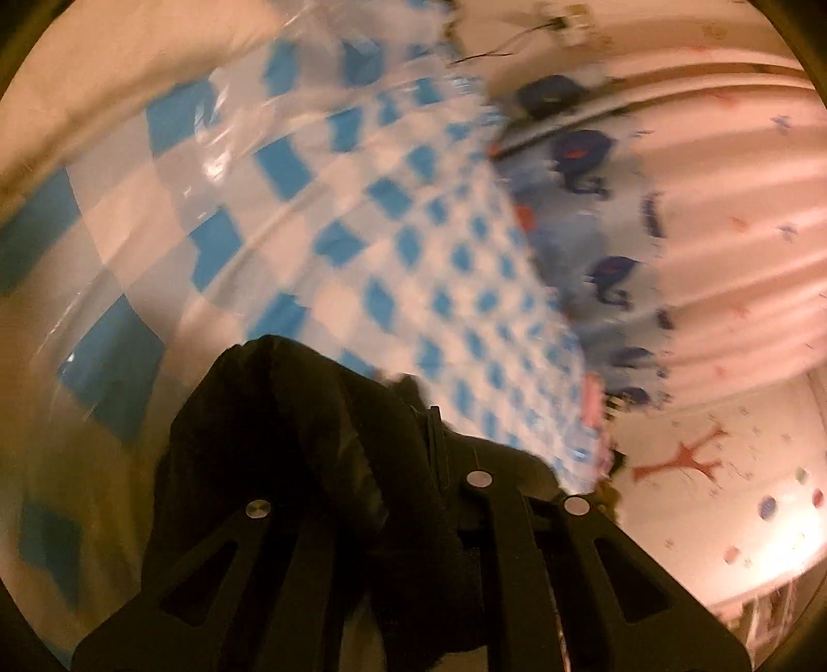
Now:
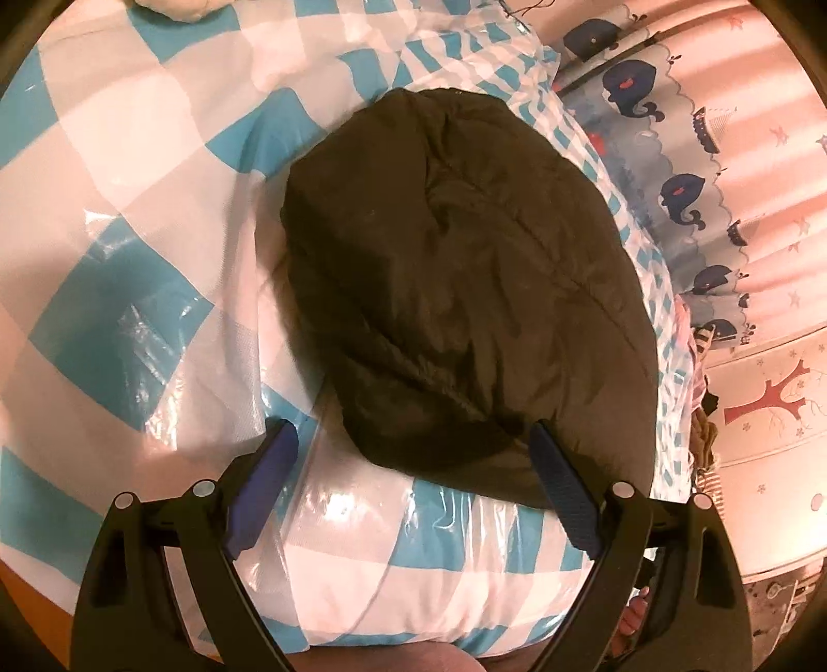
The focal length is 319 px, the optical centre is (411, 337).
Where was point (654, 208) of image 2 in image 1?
[577, 284]
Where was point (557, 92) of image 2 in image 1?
[494, 156]
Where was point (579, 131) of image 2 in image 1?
[506, 209]
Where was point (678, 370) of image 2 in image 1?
[579, 448]
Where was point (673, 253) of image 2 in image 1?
[589, 331]
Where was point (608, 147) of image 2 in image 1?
[538, 221]
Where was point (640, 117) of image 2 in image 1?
[582, 193]
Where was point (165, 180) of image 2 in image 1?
out of view
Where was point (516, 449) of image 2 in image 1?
out of view
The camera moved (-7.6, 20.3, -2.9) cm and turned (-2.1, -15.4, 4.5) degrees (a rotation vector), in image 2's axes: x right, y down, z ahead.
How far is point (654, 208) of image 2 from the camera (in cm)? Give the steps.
In image 1: (577, 284)
Lens distortion: too large to triangulate
Estimated depth ≈ 83.5 cm
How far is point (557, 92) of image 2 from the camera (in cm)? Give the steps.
In image 1: (494, 156)
Lens distortion: too large to triangulate
Estimated depth ≈ 67.5 cm
